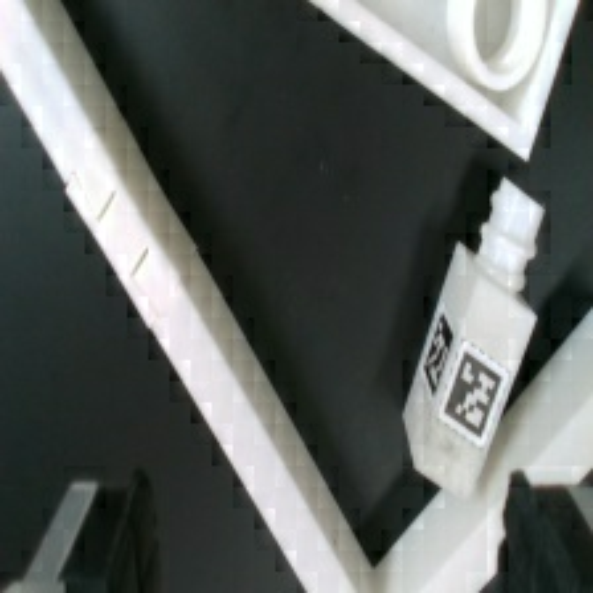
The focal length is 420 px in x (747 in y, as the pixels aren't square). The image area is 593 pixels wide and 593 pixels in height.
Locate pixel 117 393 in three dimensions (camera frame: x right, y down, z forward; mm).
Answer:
(-103, 32, 236)

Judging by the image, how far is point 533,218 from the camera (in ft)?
0.620

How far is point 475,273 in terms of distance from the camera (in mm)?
194

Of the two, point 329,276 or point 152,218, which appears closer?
point 152,218

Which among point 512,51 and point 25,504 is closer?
point 512,51

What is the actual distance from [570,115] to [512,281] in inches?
2.25

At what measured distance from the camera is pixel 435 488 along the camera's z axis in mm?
245

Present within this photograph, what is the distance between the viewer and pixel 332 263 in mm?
219

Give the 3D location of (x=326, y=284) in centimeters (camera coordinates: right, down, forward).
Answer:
(1.4, -0.2, 22.1)

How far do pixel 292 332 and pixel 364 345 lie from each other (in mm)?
39

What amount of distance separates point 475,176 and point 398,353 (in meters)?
0.064

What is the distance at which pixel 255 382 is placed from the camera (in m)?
0.217

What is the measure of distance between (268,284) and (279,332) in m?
0.016

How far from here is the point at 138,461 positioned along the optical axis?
24.4cm

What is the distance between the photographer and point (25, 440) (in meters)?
0.242

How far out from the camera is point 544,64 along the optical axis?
172mm

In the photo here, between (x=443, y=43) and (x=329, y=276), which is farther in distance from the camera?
(x=329, y=276)

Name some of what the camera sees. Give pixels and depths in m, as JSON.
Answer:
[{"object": "white rail", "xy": [186, 292], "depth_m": 0.194}]
